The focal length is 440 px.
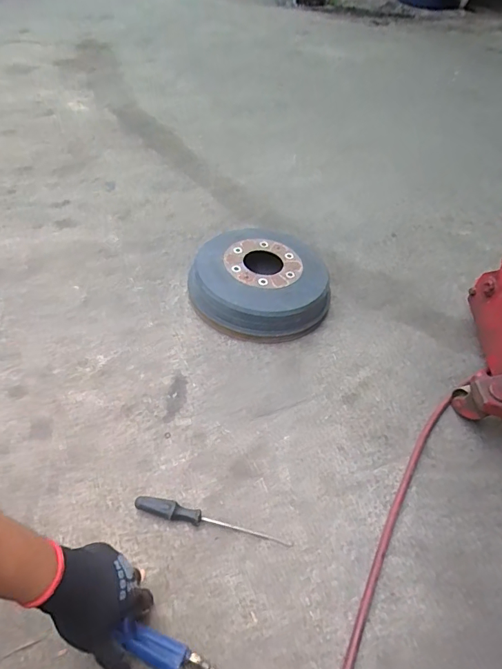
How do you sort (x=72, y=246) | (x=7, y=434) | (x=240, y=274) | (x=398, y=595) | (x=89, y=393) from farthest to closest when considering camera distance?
(x=72, y=246) → (x=240, y=274) → (x=89, y=393) → (x=7, y=434) → (x=398, y=595)

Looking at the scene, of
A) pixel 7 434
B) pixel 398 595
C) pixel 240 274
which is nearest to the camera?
pixel 398 595

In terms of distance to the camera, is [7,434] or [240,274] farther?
[240,274]

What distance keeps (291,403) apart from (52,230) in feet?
2.537

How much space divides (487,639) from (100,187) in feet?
4.494

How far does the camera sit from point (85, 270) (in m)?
1.042

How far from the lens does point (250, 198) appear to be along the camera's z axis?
131.6 cm

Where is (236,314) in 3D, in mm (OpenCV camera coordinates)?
(-30, -41, 918)

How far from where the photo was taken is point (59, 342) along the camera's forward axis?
896 mm

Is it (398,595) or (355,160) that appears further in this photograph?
(355,160)

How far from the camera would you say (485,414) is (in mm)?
783

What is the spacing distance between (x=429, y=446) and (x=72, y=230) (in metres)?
0.983

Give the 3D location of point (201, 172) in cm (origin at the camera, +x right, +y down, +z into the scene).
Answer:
(-16.1, -52.4, 141.7)

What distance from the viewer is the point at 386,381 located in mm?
908

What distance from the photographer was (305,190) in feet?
4.438

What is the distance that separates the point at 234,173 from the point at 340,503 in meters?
1.086

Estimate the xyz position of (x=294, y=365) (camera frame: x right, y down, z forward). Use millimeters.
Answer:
(90, 65, 916)

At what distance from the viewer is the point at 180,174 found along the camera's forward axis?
4.605 feet

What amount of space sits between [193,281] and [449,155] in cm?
126.6

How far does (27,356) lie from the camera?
858mm

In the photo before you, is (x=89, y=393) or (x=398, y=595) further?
(x=89, y=393)

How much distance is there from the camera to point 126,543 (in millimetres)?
648

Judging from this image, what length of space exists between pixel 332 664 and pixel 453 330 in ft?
2.399
